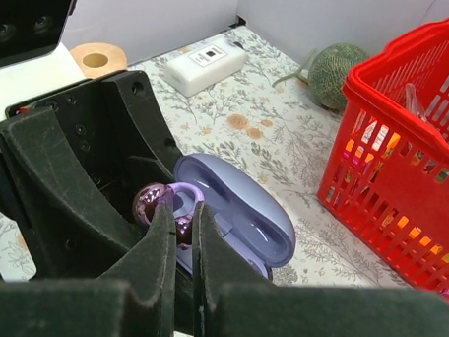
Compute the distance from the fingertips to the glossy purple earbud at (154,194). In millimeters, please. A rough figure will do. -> 17
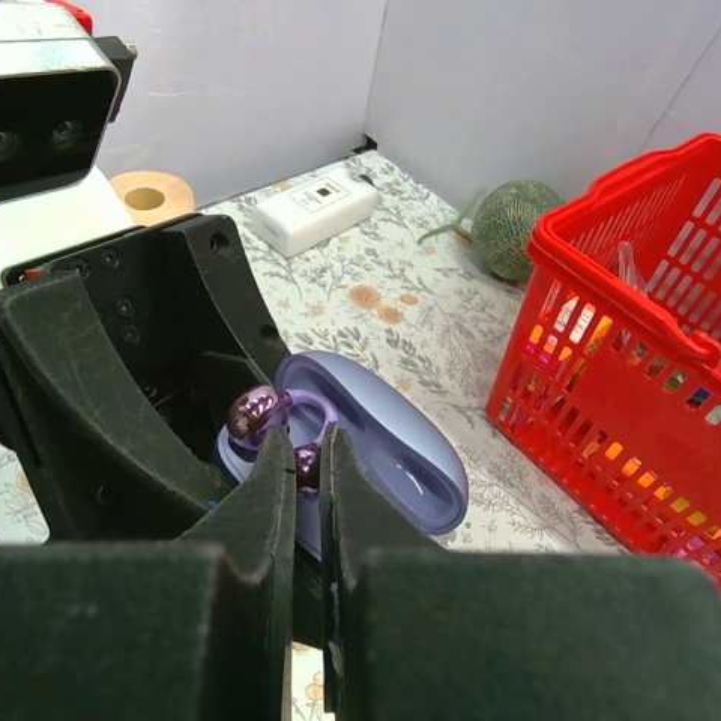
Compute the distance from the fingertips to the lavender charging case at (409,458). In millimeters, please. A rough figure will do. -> 25
